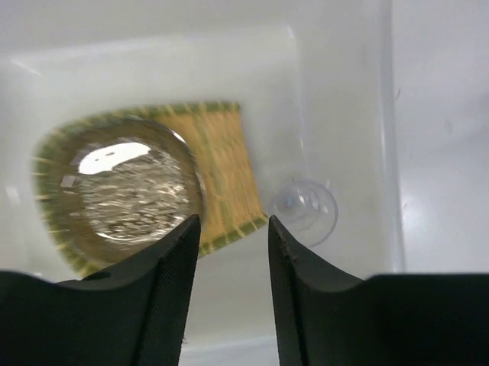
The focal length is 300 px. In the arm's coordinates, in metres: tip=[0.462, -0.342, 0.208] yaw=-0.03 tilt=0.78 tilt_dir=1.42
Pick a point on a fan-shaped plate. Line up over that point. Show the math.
Fan-shaped plate: pixel (223, 164)
Going straight down, the gripper lands at: (221, 184)
Gap right in the image ≈ 0.002 m
Gap up in the image ≈ 0.021 m
Image right, in the arm's axes = (cos(yaw), sin(yaw)) = (cos(-0.03), sin(-0.03)) = (1.000, -0.030)
Image up, in the arm's axes = (-sin(yaw), cos(yaw)) = (0.030, 1.000)
Move = gap right × image right + gap up × image up = 0.002 × (1.000, -0.030) + 0.021 × (0.030, 1.000) = (0.003, 0.021) m
Goal = tip + move = (0.462, -0.342) + (0.003, 0.021) = (0.465, -0.321) m
Distance to move = √(0.003² + 0.021²) = 0.021 m
Lined up before the move (within 0.02 m)? 0.021 ≥ 0.02, so no
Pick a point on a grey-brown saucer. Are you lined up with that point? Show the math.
Grey-brown saucer: pixel (126, 187)
Going straight down, the gripper lands at: (221, 184)
Gap right in the image ≈ -0.097 m
Gap up in the image ≈ -0.003 m
Image right, in the arm's axes = (cos(yaw), sin(yaw)) = (cos(-0.03), sin(-0.03)) = (1.000, -0.030)
Image up, in the arm's axes = (-sin(yaw), cos(yaw)) = (0.030, 1.000)
Move = gap right × image right + gap up × image up = -0.097 × (1.000, -0.030) + (-0.003) × (0.030, 1.000) = (-0.097, 0.000) m
Goal = tip + move = (0.462, -0.342) + (-0.097, 0.000) = (0.365, -0.342) m
Distance to move = √((-0.097)² + 0.000²) = 0.097 m
Lined up (within 0.02 m)? 0.097 ≥ 0.02, so no
